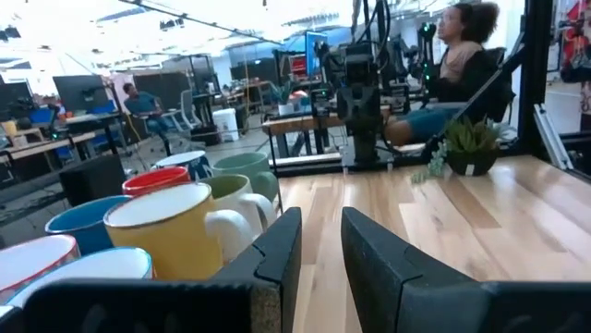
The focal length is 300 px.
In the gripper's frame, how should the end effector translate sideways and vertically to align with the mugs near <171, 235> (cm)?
11.4 cm left / 7.9 cm down.

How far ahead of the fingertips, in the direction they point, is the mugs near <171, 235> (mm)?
113 mm.

